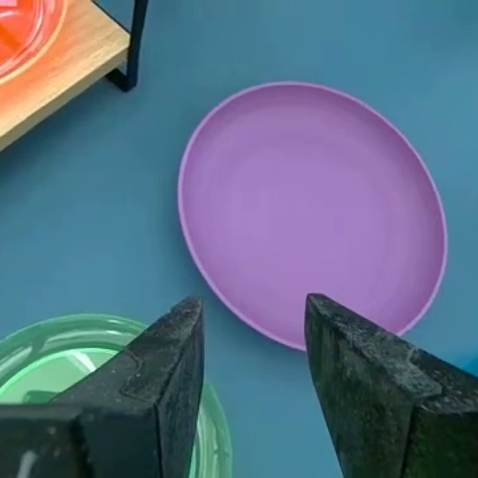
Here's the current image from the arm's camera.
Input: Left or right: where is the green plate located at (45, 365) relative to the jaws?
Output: left
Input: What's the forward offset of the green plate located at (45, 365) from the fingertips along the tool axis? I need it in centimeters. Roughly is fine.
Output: 10 centimeters
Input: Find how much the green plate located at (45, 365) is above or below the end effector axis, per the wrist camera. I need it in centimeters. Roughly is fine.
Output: down by 9 centimeters
